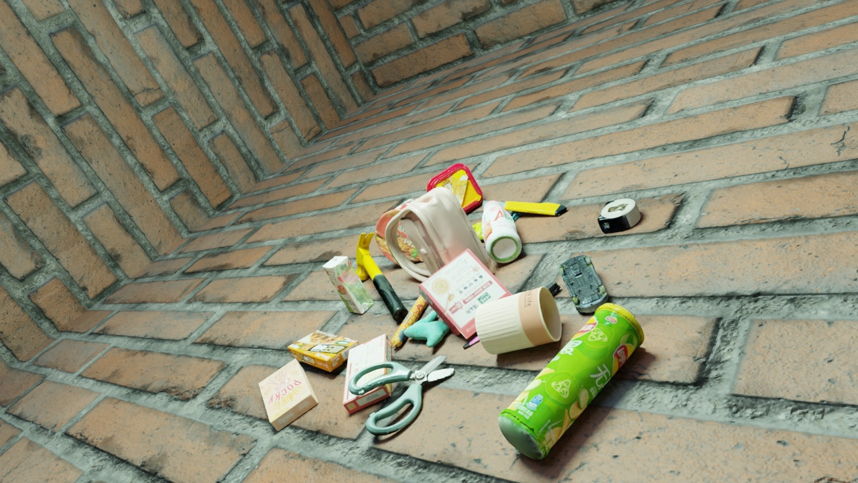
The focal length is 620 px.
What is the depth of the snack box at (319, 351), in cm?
118.0
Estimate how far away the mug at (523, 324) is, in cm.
93.2
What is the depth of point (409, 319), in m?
1.135
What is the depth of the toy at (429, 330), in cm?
108.0
